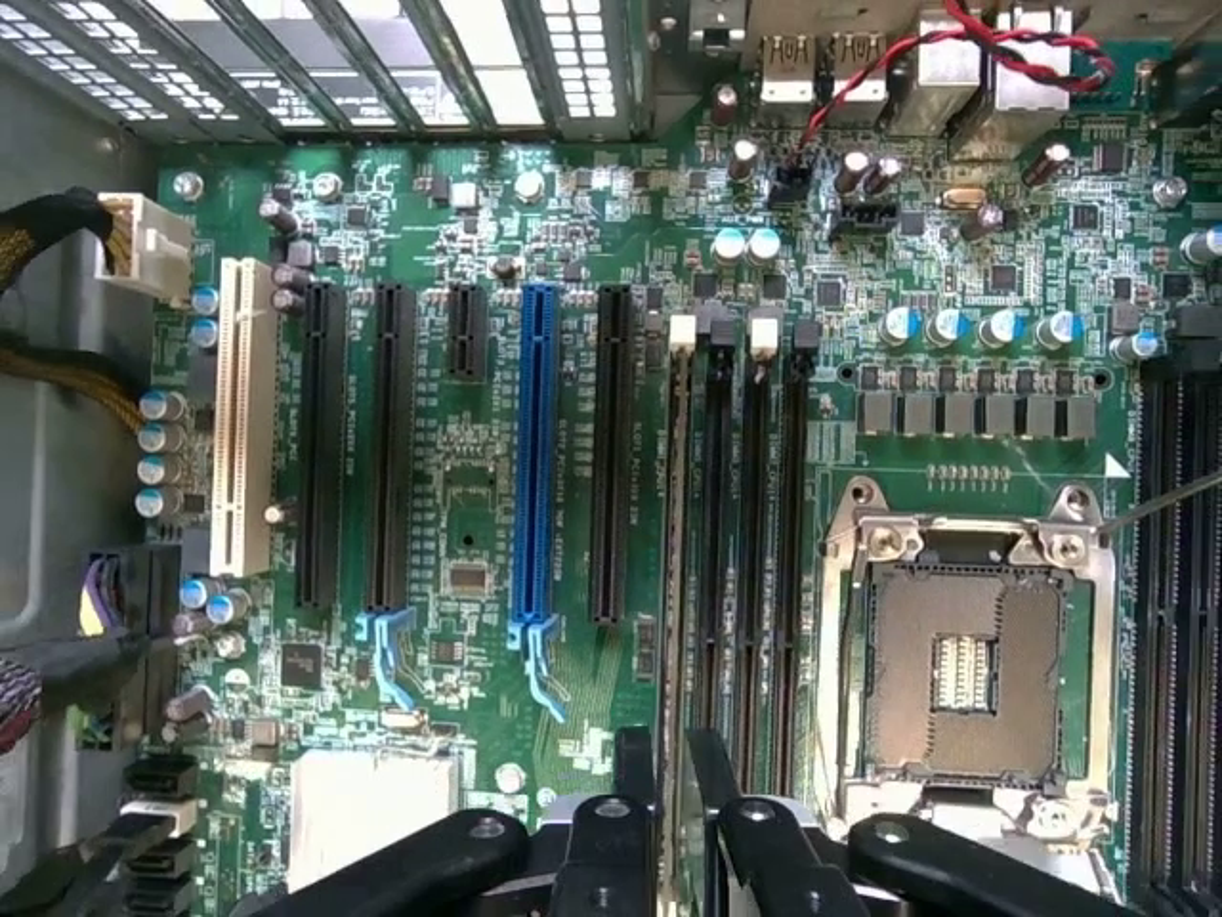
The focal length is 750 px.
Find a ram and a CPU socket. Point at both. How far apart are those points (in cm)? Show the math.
Ram: pixel (676, 554), depth: about 20.4 cm
CPU socket: pixel (955, 661), depth: about 20.1 cm
Difference in the image plane: about 8.0 cm
Depth difference = 20.4 - 20.1 = 0.3 cm
Straight-line distance = sqrt(difference in the image plane^2 + depth difference^2) = sqrt(8.0^2 + 0.3^2) = 8.0 cm
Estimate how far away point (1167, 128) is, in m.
0.20
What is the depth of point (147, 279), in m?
0.20
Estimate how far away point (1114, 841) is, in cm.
19.8
